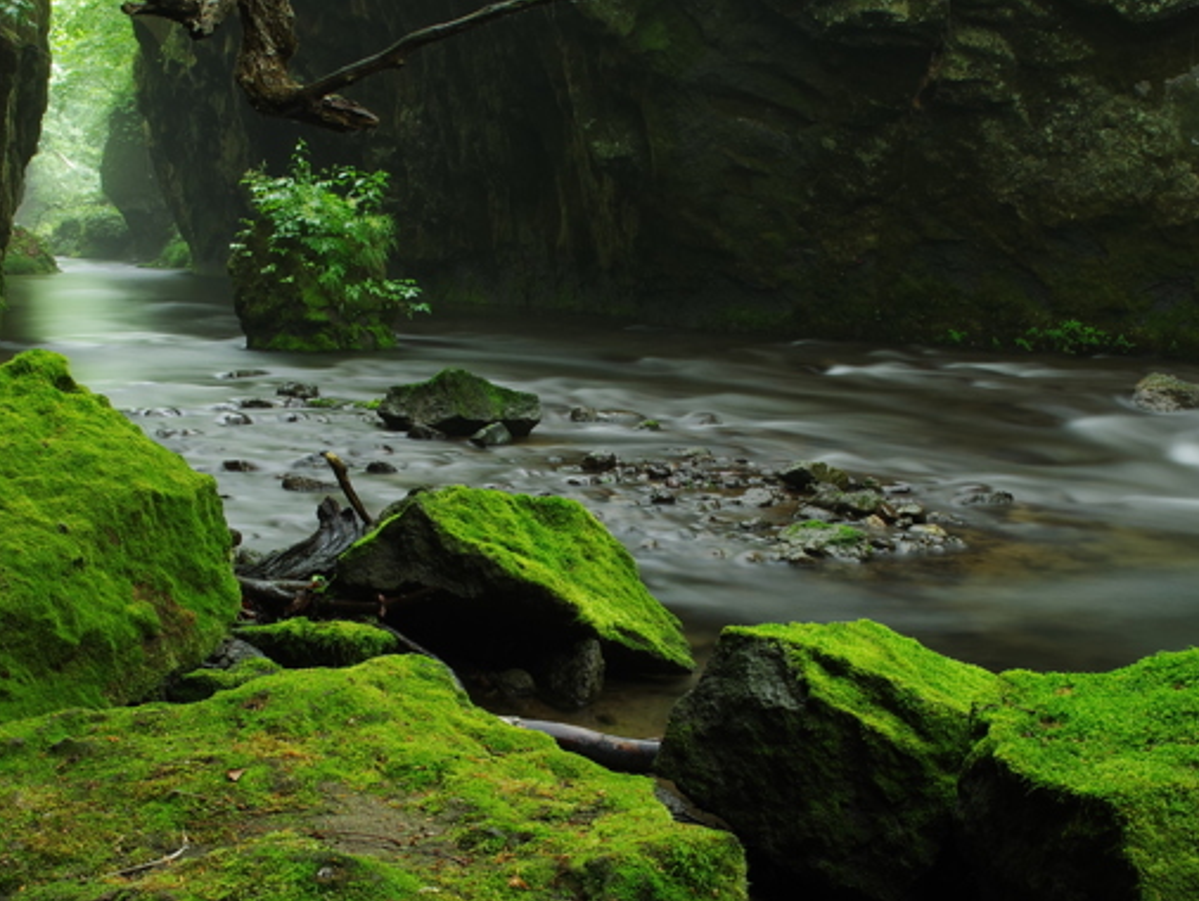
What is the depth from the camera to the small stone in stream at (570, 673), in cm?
531.4
